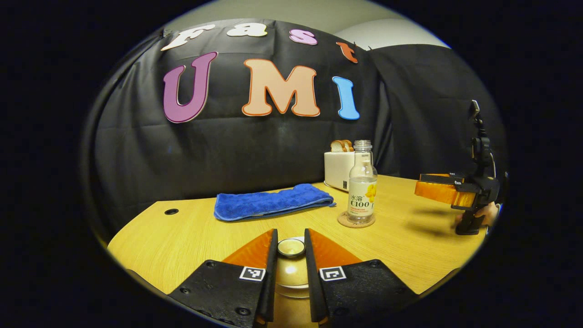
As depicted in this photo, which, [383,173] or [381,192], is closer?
[381,192]

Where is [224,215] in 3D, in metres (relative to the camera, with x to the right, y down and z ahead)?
(-0.158, 0.132, 0.310)

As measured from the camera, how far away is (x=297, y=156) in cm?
60.3

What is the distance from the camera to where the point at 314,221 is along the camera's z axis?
0.996 ft

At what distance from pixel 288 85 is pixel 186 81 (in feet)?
1.412

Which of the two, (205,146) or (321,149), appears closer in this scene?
(205,146)

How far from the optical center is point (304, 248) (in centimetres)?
11.0

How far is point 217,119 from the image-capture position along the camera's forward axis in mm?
463

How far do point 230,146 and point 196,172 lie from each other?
0.175 metres

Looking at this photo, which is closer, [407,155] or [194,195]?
[194,195]

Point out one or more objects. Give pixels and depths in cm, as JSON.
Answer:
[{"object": "bottle", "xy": [361, 191], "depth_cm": 25.6}, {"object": "teacup lid", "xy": [292, 248], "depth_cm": 11.2}]

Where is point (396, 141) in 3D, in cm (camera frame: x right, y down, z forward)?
(78.1, -20.9, 84.7)

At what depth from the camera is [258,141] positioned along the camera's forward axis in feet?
1.759

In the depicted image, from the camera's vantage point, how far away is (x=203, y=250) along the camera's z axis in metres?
0.184

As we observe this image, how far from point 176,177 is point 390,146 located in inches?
48.96

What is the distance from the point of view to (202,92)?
1.229 ft

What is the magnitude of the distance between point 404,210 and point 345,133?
52.3 cm

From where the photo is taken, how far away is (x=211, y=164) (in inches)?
19.05
